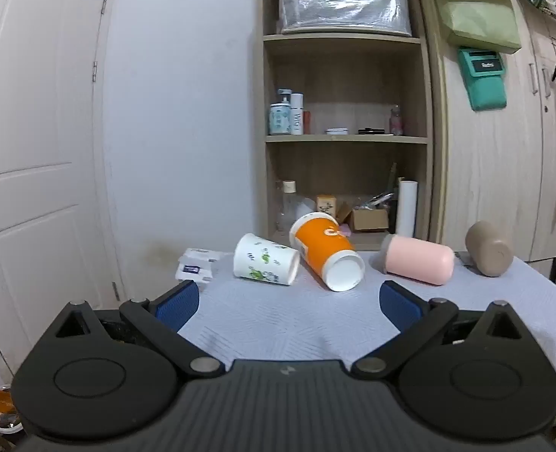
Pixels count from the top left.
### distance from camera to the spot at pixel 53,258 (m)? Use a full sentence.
The spot at pixel 53,258 sits 0.870 m from the camera.

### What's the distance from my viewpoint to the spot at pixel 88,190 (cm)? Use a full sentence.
The range from the camera to the spot at pixel 88,190 is 112.1 cm.

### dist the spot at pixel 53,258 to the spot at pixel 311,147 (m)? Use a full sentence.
In the real scene, the spot at pixel 53,258 and the spot at pixel 311,147 are separated by 1.118 m, point to point.

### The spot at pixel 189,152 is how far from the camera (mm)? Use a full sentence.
Looking through the camera, the spot at pixel 189,152 is about 1146 mm away.

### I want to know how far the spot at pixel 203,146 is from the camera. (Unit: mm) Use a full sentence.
From the viewpoint of this photo, the spot at pixel 203,146 is 1131 mm away.

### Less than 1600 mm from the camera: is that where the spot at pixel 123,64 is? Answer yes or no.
yes

